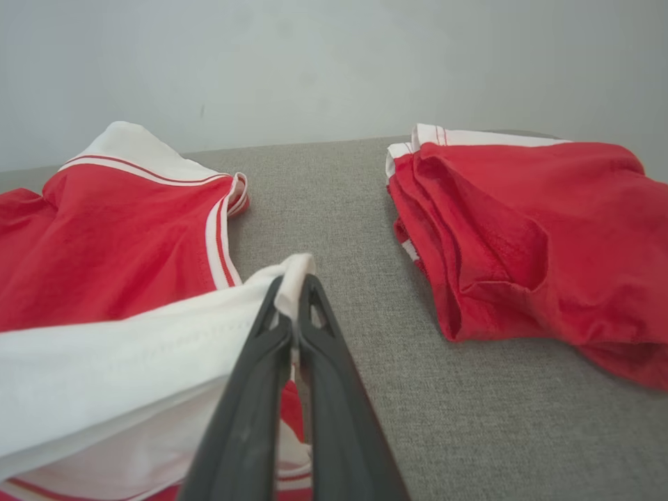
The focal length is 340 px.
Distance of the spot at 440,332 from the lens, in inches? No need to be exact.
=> 7
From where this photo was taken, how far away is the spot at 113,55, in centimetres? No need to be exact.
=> 44
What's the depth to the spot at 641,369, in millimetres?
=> 141
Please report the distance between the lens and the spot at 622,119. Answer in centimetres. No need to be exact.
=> 52
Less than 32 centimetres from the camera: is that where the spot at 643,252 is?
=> yes
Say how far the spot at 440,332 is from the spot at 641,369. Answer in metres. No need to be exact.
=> 0.08
